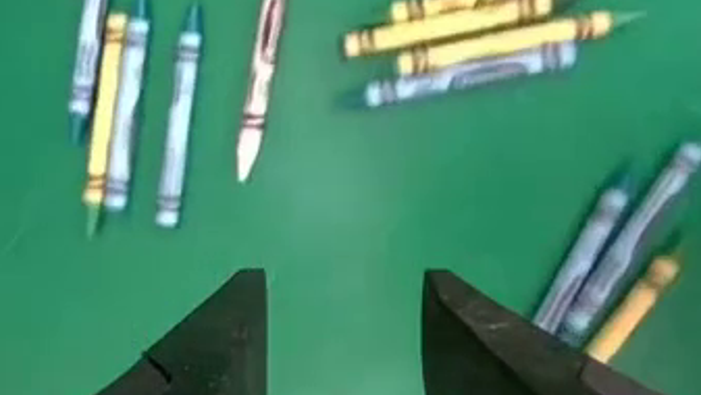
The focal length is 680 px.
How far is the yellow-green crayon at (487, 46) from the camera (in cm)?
25.2
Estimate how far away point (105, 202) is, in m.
0.274
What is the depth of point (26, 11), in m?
0.291
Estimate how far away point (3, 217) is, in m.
0.289
